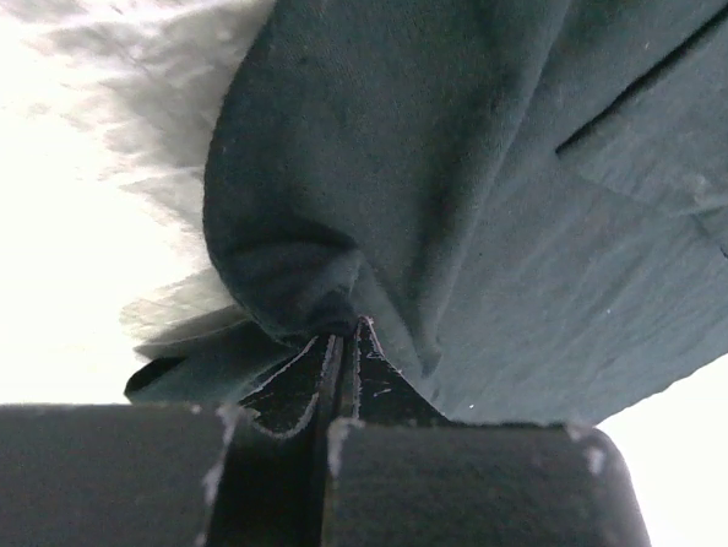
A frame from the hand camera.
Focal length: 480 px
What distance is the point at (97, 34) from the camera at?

0.084 meters

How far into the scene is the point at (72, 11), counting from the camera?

0.080 meters

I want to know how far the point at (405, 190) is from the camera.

0.138 meters

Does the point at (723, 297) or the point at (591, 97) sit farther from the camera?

the point at (723, 297)

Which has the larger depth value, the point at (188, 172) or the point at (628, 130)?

the point at (628, 130)

